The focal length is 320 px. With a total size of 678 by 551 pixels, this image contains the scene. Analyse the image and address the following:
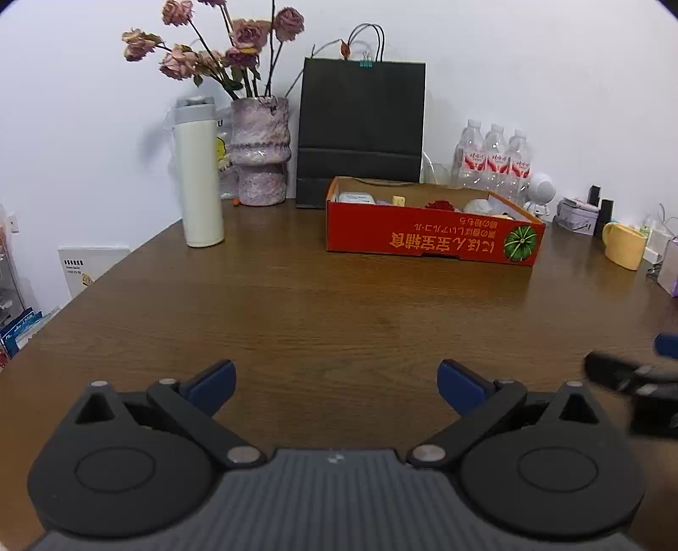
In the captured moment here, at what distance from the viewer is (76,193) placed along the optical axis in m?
0.757

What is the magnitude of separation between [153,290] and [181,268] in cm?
6.3

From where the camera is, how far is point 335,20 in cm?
53.6

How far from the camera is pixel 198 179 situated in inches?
15.59

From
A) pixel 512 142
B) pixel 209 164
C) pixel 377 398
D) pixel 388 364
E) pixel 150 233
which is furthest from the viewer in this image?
pixel 150 233

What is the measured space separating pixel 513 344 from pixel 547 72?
29.47 inches

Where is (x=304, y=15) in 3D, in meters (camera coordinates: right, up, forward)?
(-0.077, 0.620, 0.530)

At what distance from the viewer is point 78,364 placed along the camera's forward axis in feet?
0.676

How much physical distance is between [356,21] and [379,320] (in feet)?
2.214

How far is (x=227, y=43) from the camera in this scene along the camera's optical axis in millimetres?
554

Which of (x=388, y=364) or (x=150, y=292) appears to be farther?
(x=150, y=292)

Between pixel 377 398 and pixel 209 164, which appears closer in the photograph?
pixel 377 398

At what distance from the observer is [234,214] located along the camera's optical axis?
59.8 centimetres

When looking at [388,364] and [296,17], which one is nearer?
[388,364]

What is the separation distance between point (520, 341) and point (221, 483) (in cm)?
29.0

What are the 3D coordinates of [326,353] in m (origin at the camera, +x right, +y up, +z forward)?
(-0.009, -0.055, 0.249)

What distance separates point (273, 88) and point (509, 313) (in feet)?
2.192

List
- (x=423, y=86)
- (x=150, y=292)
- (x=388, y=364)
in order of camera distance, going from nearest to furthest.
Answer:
(x=388, y=364) < (x=150, y=292) < (x=423, y=86)

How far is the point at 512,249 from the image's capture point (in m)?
0.410

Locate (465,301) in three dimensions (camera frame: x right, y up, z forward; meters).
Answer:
(0.140, -0.019, 0.325)

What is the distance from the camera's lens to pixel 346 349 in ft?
0.834

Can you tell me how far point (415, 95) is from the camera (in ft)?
1.723

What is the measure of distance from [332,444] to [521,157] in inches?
29.17
